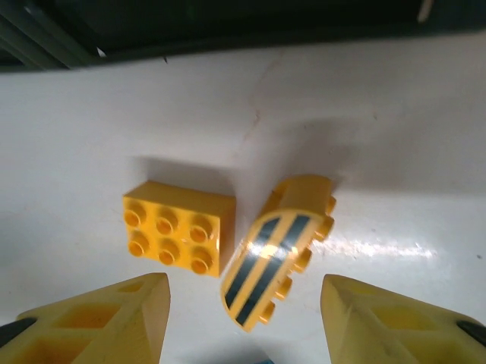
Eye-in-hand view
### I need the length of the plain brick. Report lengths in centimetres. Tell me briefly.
4.9 cm, roughly.

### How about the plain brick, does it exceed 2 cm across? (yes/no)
Yes

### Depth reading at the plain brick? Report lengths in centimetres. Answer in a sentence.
I'd estimate 12.8 cm.

